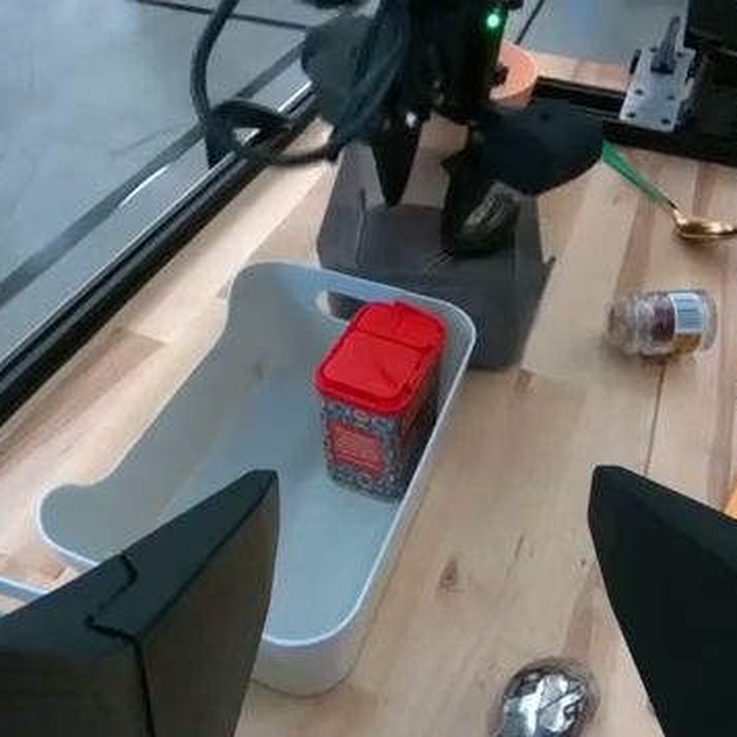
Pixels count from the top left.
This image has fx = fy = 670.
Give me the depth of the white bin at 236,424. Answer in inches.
Looks like 15.6 in.

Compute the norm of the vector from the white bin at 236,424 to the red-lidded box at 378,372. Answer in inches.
That's roughly 4.8 in.

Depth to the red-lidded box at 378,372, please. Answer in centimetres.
Maybe 31.2 cm.

